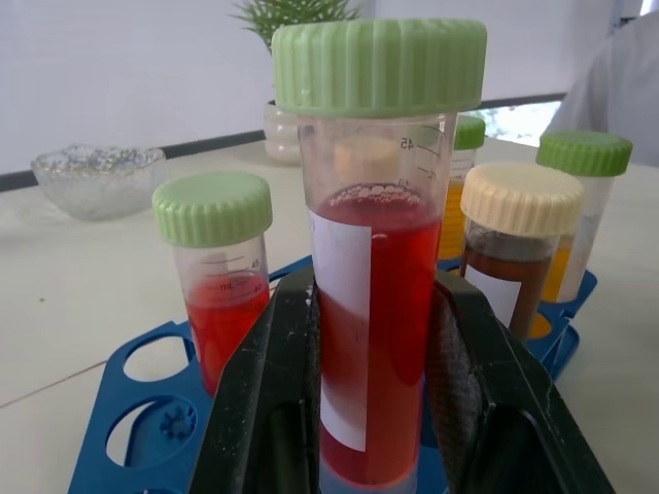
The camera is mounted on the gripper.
For this image, determine the depth of the spot at pixel (194, 238). (in inches) Answer in JSON.
Answer:
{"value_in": 4.5}
I need to know: is the upright red test tube located at (376, 288) nearer the camera than the spot at pixel (171, 389) is? Answer in JSON.
Answer:
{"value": true}
i need the depth for the cream cap located at (522, 202)
(in inches) Answer in JSON.
Answer:
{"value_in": 4.6}
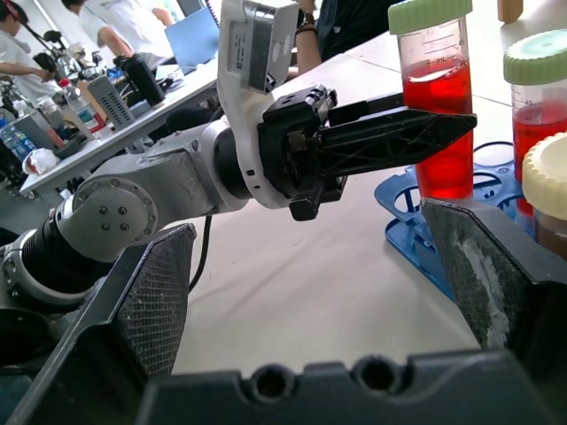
For this image, determine the depth of the held tube located at (445, 173). (in inches) Answer in JSON.
Answer:
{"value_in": 6.8}
I need to know: is the spot at pixel (63, 148) nearer the camera than the spot at pixel (518, 273) is? Answer in JSON.
Answer:
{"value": false}
i need the depth for the spot at pixel (134, 320)
(in inches) Answer in JSON.
Answer:
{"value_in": 2.6}
